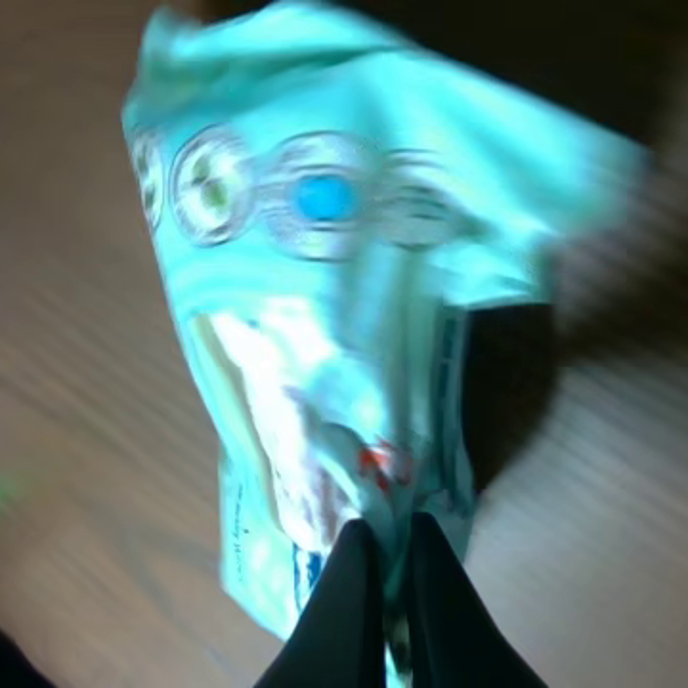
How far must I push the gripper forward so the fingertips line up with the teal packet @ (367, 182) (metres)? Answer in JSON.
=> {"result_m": 0.017}
